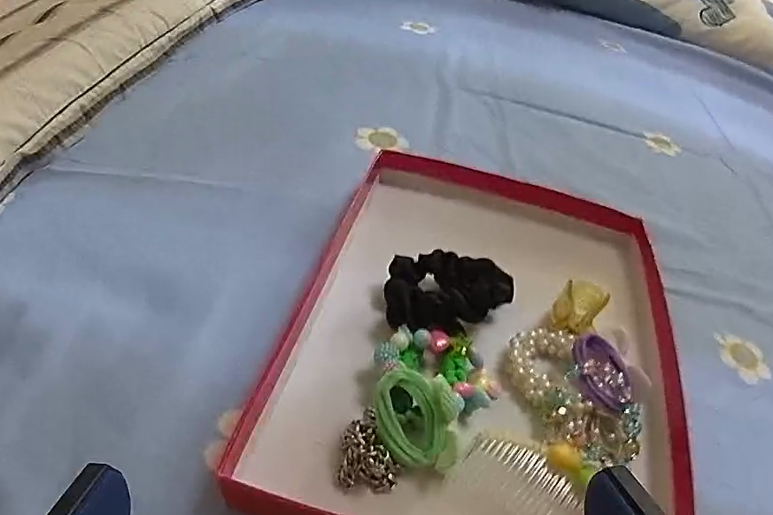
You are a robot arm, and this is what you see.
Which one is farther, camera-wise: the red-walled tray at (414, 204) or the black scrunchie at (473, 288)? red-walled tray
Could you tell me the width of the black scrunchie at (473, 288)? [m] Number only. 0.073
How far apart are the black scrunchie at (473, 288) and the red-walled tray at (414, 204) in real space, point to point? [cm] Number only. 12.7
